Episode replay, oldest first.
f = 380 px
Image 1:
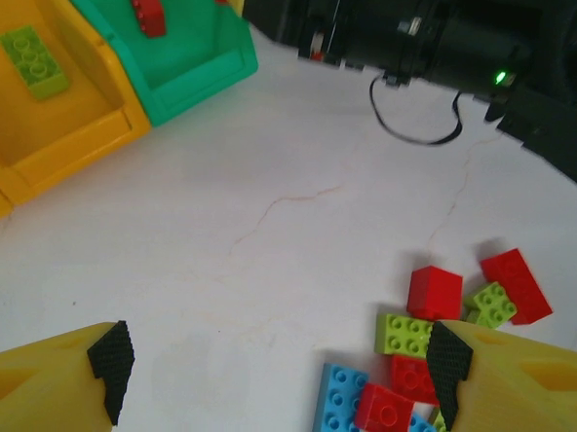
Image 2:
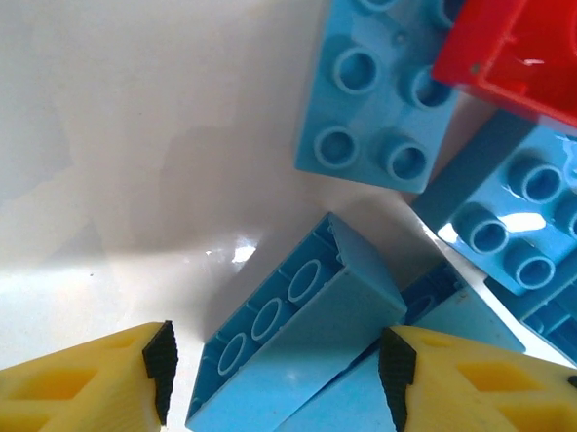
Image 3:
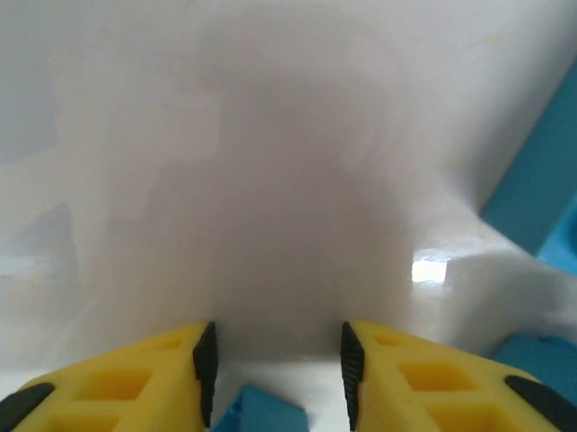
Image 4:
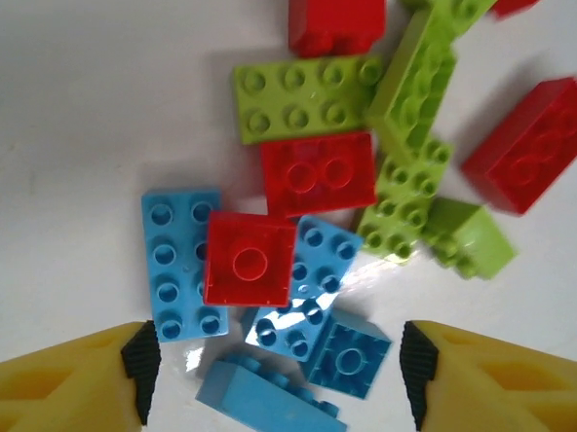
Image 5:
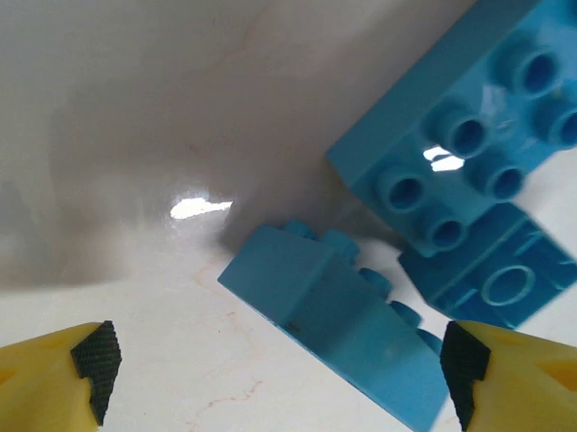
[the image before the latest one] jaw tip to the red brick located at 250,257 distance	2 inches
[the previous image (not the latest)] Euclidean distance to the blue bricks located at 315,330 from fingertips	3 inches
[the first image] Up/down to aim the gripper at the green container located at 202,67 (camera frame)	up
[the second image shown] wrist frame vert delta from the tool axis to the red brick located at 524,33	3 inches up
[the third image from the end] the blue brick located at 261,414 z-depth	4 inches
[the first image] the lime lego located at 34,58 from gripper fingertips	14 inches
